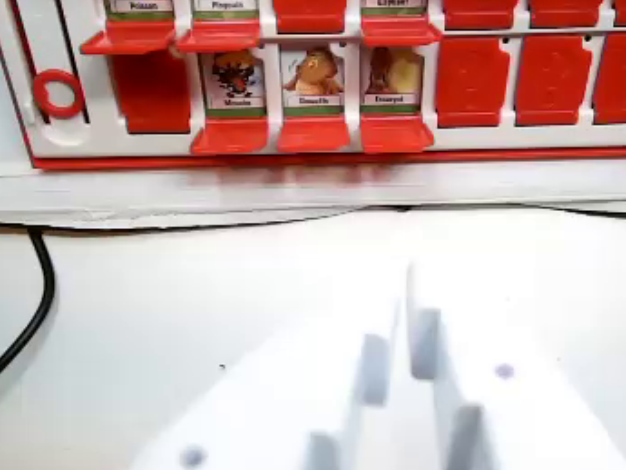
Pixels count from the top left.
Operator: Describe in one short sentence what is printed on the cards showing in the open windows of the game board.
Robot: The cards have cartoon animal pictures with a name printed below each one.
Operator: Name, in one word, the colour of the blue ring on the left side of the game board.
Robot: Red.
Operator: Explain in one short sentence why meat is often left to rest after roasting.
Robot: Resting helps the meat keep its juices when it is cut.
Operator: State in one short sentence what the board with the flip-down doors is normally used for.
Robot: It is normally used for playing a guessing game in which players work out a hidden card.
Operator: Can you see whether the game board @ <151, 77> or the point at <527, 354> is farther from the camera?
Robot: game board @ <151, 77>
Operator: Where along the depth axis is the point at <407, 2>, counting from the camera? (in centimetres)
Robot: 23.6
